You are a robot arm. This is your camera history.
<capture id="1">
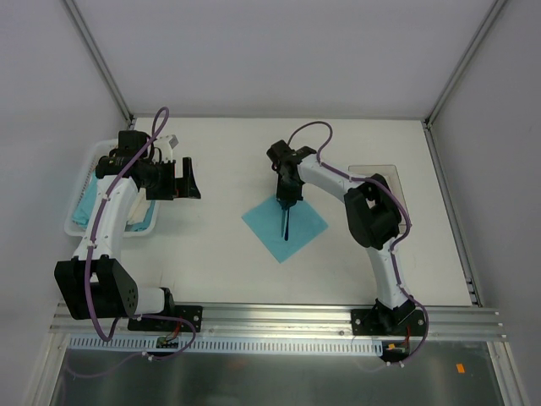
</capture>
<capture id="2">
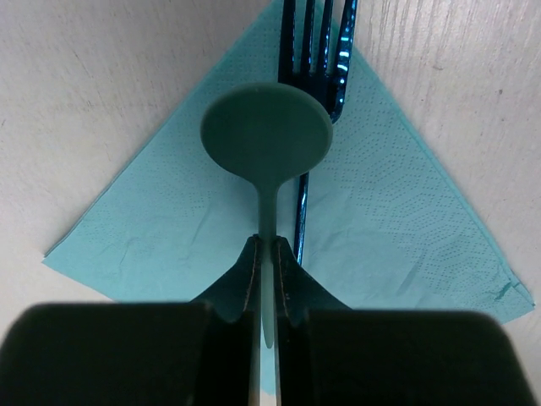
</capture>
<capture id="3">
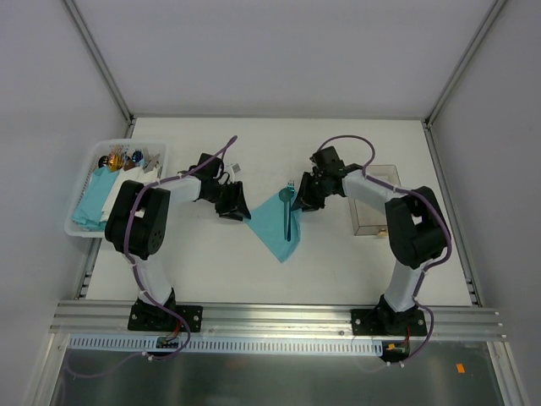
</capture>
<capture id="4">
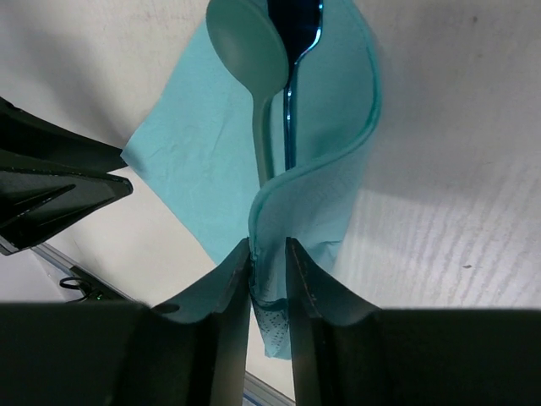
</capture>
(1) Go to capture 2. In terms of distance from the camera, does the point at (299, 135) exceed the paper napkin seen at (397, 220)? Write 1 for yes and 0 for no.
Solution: 0
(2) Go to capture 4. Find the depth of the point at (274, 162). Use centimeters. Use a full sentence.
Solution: The distance between the lens and the point at (274, 162) is 17.8 cm.
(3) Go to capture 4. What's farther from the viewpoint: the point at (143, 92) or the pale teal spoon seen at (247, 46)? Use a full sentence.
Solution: Given the point at (143, 92) and the pale teal spoon seen at (247, 46), the farther one from the lens is the point at (143, 92).
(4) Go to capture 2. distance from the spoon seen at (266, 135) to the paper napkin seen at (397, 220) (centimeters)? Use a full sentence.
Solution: The Euclidean distance from the spoon seen at (266, 135) to the paper napkin seen at (397, 220) measures 7.7 cm.
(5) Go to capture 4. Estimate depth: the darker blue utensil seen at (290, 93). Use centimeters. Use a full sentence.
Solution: The distance from the camera to the darker blue utensil seen at (290, 93) comes out to 15.0 cm.
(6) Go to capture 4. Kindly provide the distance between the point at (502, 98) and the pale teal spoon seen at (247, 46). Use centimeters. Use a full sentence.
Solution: The actual distance between the point at (502, 98) and the pale teal spoon seen at (247, 46) is close to 9.8 cm.
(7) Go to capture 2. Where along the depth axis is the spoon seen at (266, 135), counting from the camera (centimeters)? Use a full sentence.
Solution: The estimated depth of the spoon seen at (266, 135) from the camera is 10.9 cm.
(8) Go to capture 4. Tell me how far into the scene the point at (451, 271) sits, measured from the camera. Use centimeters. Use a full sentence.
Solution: Judging by eye, the point at (451, 271) is 15.4 cm from the camera.
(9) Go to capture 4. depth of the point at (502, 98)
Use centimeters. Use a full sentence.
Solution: From where the picture was taken, the point at (502, 98) is about 10.8 cm away.
